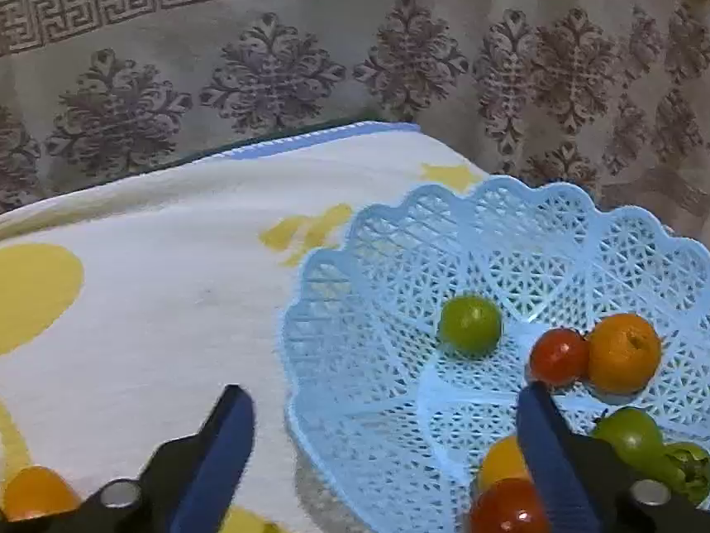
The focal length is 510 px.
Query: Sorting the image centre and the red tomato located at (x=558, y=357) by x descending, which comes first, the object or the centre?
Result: The object
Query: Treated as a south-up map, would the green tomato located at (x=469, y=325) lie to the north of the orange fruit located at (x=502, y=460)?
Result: No
